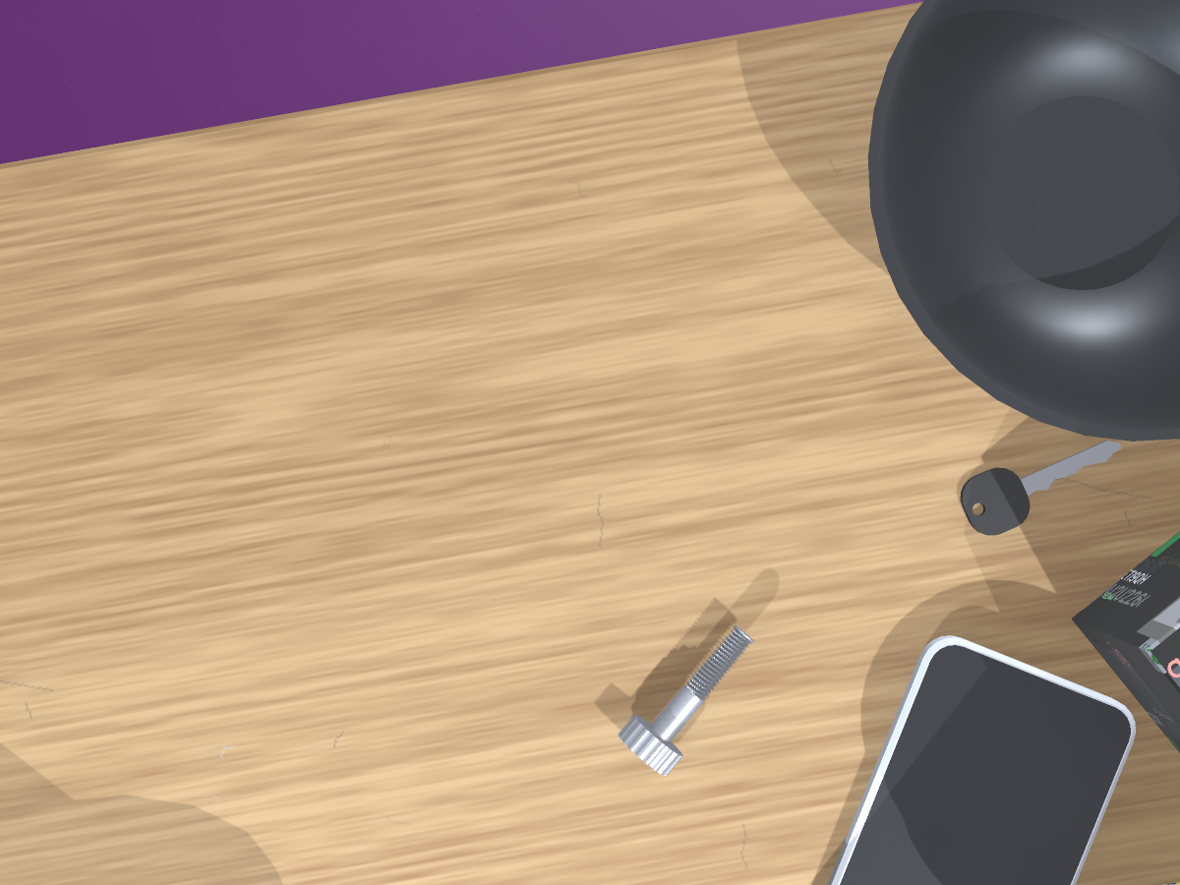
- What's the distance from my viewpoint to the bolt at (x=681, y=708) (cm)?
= 51
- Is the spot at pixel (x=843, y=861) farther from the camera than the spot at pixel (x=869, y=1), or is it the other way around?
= spot at pixel (x=869, y=1)
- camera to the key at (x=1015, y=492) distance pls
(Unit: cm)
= 52
